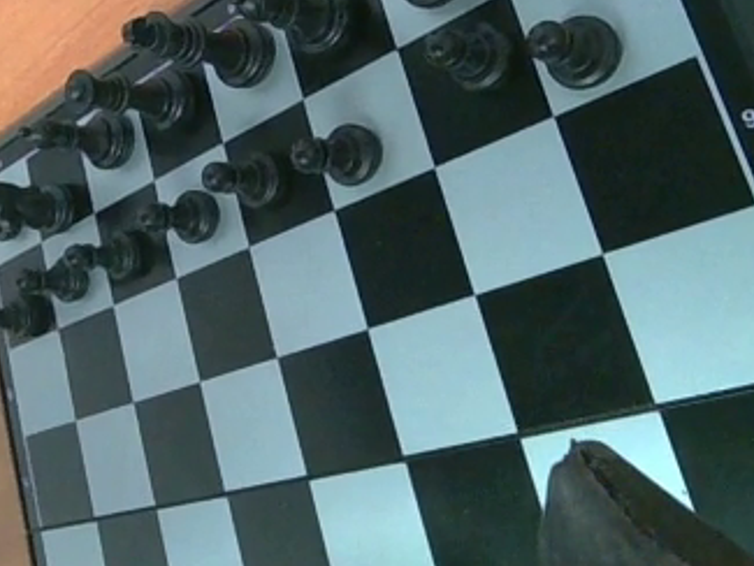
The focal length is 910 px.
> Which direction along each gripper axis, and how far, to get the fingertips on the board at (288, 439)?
0.2 in to the right, 4.2 in down, 4.4 in forward
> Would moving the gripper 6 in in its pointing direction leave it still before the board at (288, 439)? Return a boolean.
false
